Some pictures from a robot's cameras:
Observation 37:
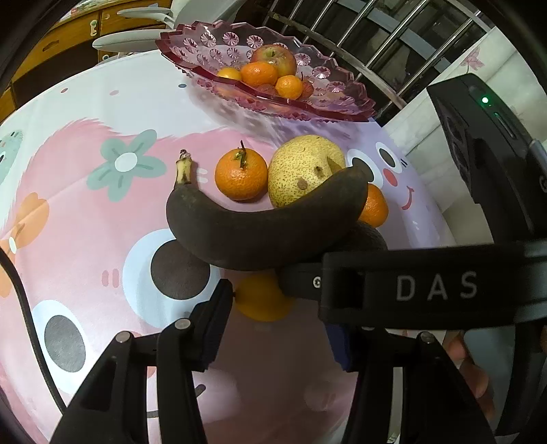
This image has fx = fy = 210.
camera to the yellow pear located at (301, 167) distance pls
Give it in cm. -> 12.8 cm.
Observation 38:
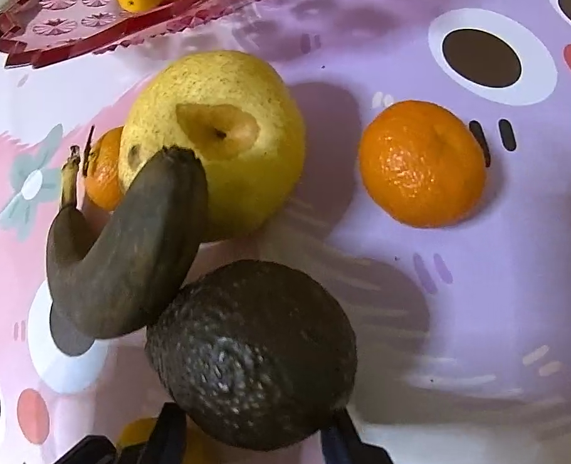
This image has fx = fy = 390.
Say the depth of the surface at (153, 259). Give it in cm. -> 9.4 cm.
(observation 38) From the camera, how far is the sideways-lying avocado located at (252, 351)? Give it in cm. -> 8.9 cm.
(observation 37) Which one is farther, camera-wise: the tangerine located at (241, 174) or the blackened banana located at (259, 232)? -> The tangerine.
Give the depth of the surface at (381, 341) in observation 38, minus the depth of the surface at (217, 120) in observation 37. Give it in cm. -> -5.6 cm.
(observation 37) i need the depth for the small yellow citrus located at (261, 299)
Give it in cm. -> 11.7 cm.
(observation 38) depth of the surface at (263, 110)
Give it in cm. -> 11.9 cm.
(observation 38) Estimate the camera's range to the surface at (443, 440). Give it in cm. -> 11.6 cm.
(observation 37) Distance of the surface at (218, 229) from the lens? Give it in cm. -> 10.8 cm.
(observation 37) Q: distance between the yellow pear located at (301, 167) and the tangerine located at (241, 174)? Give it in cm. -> 4.0 cm.
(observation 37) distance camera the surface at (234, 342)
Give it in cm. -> 12.2 cm.
